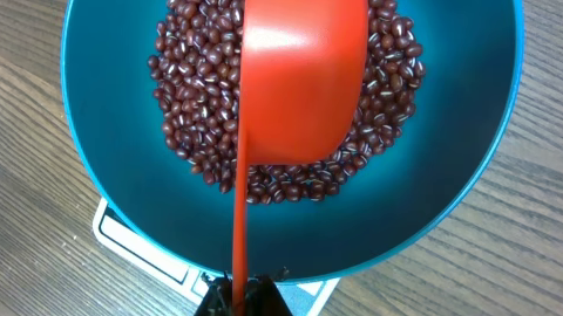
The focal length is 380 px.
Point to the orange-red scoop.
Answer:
[299,56]

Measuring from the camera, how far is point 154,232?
5.76 inches

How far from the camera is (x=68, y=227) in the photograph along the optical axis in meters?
0.261

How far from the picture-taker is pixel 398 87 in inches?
7.03

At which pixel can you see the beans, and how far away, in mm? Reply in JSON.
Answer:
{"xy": [194, 103], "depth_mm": 185}

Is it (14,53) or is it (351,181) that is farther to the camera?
(14,53)

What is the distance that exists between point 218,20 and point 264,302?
142mm

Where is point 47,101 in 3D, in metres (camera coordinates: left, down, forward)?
(0.169, -0.041, 0.262)

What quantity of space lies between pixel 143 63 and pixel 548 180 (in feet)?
0.741

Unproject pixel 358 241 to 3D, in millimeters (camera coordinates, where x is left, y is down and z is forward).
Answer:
(-29, 32, 148)

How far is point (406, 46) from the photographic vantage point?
0.178 m

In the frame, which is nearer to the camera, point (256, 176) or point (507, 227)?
point (256, 176)

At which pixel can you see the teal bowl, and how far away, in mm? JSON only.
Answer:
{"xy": [104, 68], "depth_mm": 165}

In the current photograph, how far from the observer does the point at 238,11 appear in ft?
0.590

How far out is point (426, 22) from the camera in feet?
0.566

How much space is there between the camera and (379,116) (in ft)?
0.595

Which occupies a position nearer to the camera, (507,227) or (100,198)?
(507,227)

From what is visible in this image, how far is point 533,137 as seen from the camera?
0.220 meters

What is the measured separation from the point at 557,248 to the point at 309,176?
0.482ft

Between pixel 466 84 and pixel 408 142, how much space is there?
0.038 m
